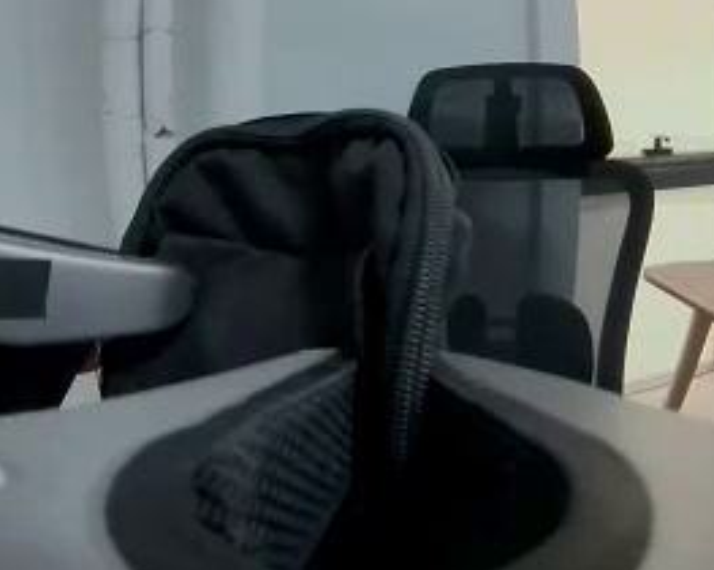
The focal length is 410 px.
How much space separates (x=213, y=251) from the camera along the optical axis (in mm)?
152

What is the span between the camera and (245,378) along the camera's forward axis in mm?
100

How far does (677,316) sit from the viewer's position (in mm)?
1287

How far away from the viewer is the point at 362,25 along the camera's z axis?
67.5 cm

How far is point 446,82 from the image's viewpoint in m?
0.622

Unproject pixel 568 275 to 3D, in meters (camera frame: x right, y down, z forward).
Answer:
(0.362, -0.001, 0.669)

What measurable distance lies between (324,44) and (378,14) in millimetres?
123

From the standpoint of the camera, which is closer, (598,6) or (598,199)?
(598,199)

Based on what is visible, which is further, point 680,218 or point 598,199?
point 680,218

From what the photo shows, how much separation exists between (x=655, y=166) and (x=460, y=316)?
2.865 ft

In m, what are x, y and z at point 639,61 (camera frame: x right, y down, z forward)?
(0.855, -0.615, 0.930)

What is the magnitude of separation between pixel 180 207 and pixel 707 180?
151.4cm

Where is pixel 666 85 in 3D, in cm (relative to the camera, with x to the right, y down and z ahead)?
(96.8, -55.3, 96.0)

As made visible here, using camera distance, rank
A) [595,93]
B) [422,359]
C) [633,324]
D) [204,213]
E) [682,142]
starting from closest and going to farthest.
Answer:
[422,359] < [204,213] < [595,93] < [682,142] < [633,324]

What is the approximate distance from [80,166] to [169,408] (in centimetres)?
95.2

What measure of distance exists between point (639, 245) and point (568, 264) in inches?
5.14

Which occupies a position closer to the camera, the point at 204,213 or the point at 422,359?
the point at 422,359

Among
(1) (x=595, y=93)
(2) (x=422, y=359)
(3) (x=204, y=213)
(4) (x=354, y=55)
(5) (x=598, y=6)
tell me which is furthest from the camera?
(5) (x=598, y=6)

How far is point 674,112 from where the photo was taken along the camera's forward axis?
39.21 inches

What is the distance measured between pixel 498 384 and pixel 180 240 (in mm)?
124

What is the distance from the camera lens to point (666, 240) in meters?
1.156

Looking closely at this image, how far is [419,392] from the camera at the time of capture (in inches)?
4.12

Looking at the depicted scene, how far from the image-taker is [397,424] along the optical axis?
0.107 meters
